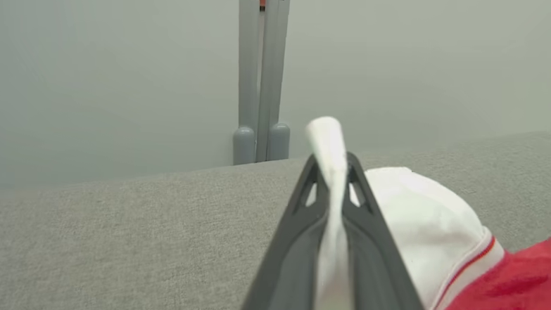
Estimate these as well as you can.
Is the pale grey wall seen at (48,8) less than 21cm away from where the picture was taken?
Nope.
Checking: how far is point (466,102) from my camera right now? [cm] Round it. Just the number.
78
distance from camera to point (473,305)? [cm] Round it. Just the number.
20
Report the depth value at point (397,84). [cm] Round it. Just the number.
69
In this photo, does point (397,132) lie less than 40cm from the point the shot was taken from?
Nope.
